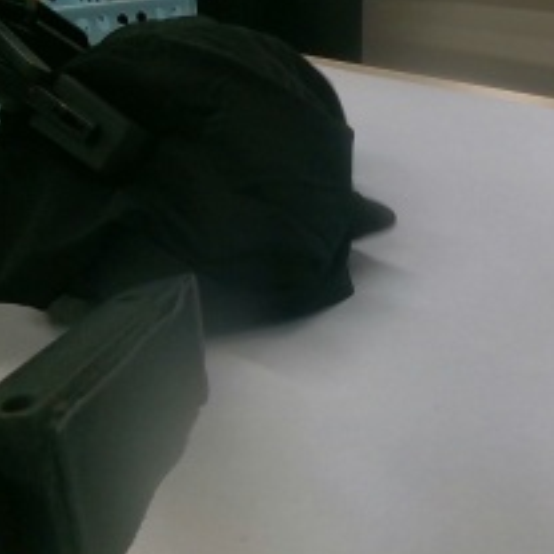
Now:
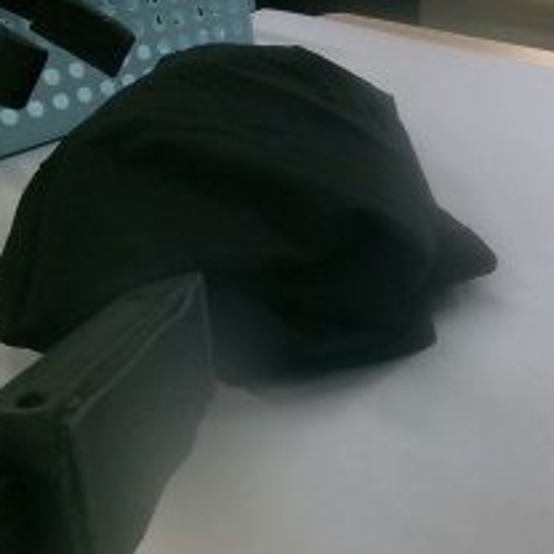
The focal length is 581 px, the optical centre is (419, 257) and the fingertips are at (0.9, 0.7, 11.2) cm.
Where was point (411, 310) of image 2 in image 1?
[332, 268]
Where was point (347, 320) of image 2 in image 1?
[268, 282]
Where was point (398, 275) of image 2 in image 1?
[319, 244]
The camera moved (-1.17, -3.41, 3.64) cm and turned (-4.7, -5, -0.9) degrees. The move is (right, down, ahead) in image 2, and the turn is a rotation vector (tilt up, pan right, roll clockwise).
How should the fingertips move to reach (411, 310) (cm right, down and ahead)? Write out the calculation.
In image 1: (332, 268)
Lens distortion: small
Without the rotation = (332, 268) rotated by (4.7, 5, 0.9) degrees = (383, 219)
Parallax in y = 219 - 310 = -91 px
Pixels from centre = 219 - 257 = -38 px
Depth = (focal length * move down - pixels from centre * move ahead) / parallax = (581 * (-3.41) - (-38) * 3.64) / (-91) = (-1981.21 - (-138.32)) / (-91) = -1842.89 / (-91) = 20.3 cm
Right of the camera = (x - centre x) * depth / focal length = (411 - 419) * 20.3 / 581 = -0.3 cm
Down from the camera = (y - centre y) * depth / focal length = (310 - 257) * 20.3 / 581 = 1.9 cm
From the fingertips = (right, down, depth) - fingertips = (-0.3, 1.9, 20.3) - (0.9, 0.7, 11.2) = (-1.2, 1.2, 9.1) cm
Would closing now pinch that exact spot? no
